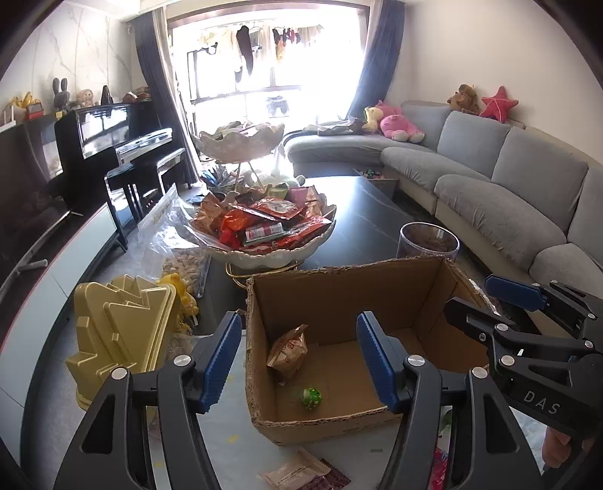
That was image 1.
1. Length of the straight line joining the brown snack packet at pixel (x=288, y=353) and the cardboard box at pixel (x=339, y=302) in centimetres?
8 cm
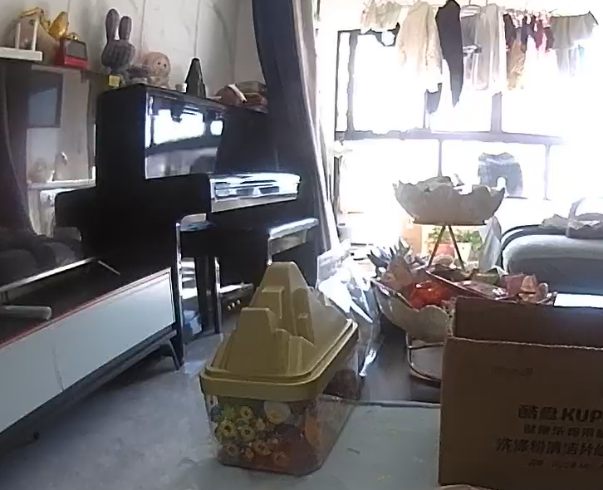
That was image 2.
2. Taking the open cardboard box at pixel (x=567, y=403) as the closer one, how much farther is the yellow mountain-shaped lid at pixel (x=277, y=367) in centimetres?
10 cm
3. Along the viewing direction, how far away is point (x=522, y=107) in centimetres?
400 cm
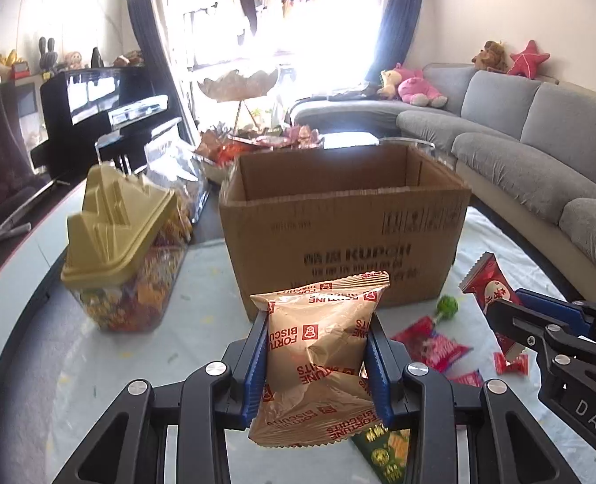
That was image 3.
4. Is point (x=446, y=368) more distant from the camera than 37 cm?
no
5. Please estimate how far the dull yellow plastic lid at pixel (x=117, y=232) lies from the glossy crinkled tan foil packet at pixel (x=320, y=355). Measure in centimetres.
27 cm
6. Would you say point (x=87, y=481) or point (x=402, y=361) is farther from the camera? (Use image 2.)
point (x=87, y=481)
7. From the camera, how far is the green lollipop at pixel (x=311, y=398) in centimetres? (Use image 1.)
24 cm
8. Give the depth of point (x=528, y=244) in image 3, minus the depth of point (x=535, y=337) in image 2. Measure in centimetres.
29 cm
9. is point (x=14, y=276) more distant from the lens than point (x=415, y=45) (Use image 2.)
no
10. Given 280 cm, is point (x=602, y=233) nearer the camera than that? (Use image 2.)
yes
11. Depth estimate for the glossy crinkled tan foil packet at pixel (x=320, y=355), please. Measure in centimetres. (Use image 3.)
9 cm
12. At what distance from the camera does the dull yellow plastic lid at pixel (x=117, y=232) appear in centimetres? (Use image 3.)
26 cm
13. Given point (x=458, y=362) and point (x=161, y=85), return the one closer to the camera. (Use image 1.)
point (x=458, y=362)
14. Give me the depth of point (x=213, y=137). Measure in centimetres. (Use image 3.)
55 cm
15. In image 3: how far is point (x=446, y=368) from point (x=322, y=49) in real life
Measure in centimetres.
424 cm
